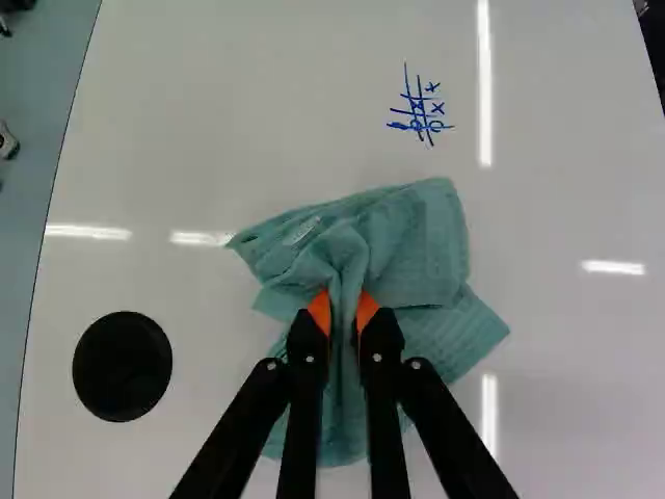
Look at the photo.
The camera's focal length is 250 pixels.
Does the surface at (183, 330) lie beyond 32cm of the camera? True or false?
false
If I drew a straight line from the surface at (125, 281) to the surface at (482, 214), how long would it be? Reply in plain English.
About 32.4cm, straight-line.
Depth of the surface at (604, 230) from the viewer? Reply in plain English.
Estimated at 21.7cm.
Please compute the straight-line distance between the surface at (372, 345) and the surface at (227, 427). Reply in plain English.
Best guess: 7.3cm.
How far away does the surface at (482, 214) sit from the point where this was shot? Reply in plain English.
Close to 22.1cm.
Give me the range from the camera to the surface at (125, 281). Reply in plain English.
About 21.8cm.
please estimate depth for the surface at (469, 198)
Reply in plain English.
Close to 22.3cm.
